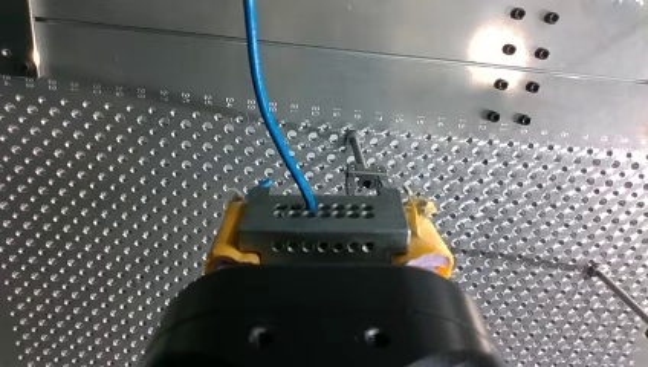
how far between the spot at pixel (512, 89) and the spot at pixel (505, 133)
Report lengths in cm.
about 4.2 cm

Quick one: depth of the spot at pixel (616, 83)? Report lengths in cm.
about 42.2 cm

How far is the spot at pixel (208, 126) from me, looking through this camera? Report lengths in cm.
about 43.4 cm

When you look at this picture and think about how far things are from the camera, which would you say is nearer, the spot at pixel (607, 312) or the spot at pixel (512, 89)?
the spot at pixel (512, 89)

